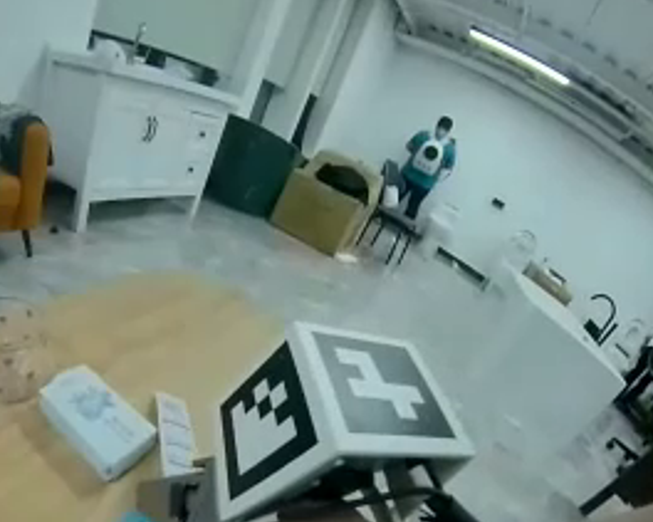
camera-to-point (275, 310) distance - 176 cm
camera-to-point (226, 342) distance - 57 cm
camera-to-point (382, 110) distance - 565 cm
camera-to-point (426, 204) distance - 573 cm
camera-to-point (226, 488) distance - 13 cm
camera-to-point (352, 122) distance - 542 cm
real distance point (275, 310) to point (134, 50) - 162 cm
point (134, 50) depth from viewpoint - 185 cm
